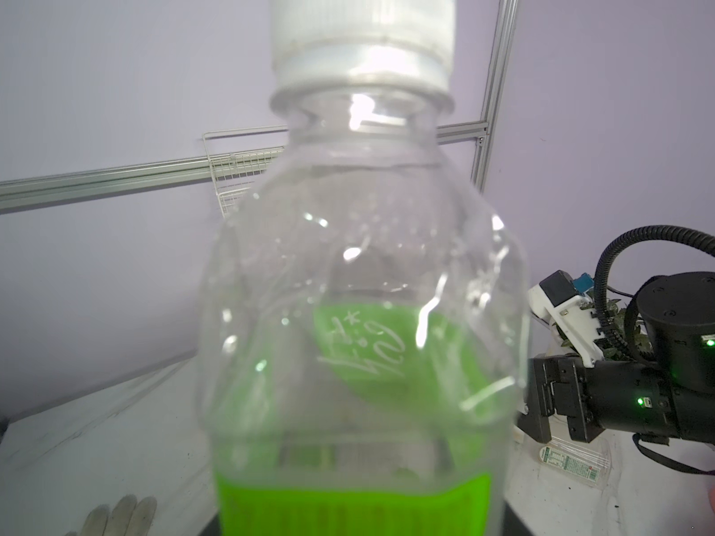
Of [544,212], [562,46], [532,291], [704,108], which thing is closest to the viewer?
[532,291]

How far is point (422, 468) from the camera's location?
4.17 inches

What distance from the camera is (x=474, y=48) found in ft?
2.292

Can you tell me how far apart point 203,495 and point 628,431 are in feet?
1.869

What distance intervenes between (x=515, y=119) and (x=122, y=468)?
41.83 inches

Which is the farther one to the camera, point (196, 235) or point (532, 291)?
point (196, 235)

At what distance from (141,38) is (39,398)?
67.8cm

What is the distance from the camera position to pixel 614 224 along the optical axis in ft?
2.012

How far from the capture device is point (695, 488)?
0.462m

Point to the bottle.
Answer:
(361, 287)

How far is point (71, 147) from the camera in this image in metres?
0.479

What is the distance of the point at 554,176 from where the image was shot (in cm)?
69.7

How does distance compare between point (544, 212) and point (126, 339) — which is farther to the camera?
point (544, 212)

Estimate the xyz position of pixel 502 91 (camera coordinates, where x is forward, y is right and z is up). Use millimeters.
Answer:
(756, 374, 427)

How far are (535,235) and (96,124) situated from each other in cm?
93.7

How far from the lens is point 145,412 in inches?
23.91

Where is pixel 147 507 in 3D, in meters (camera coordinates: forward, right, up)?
(0.477, -0.319, -0.342)

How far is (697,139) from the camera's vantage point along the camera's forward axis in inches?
18.70
